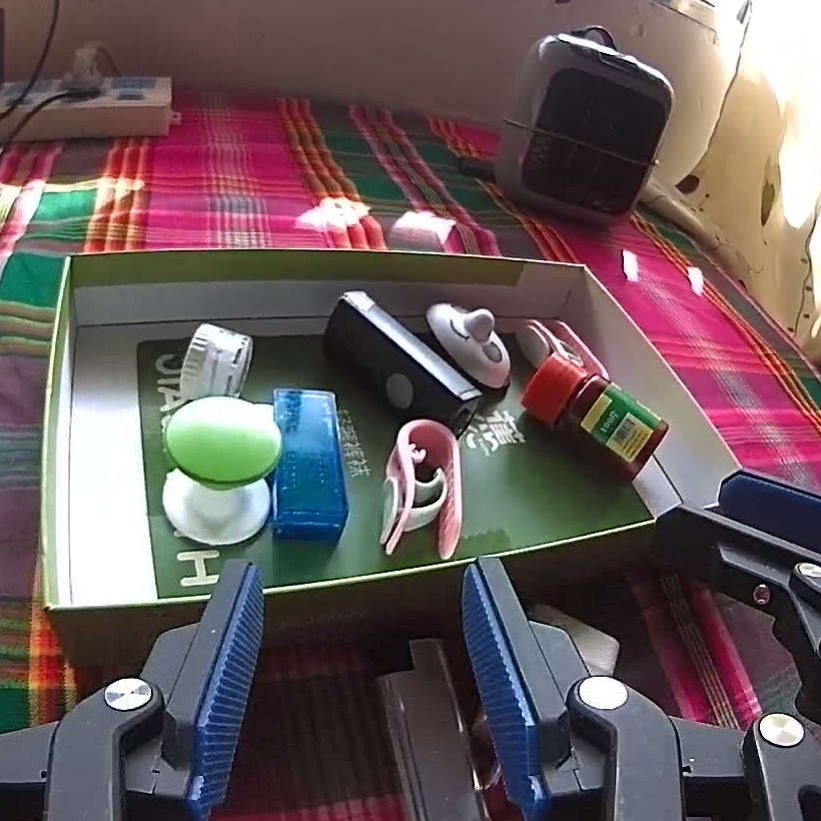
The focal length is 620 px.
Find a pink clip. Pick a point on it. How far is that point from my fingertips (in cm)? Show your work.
Where the fingertips would meet: at (356, 576), depth ≈ 13.1 cm
Pink clip: at (423, 443), depth ≈ 21.0 cm
Forward = object depth - fingertip depth = 21.0 - 13.1 = 7.9 cm
Right of the fingertips ≈ 2.3 cm
Down from the fingertips ≈ -2.5 cm
Straight-line distance = √(forward² + right² + down²) = √(7.9² + 2.3² + (-2.5)²) = 8.6 cm
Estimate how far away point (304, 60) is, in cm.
48.6
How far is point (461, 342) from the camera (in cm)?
24.4
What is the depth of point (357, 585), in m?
0.14
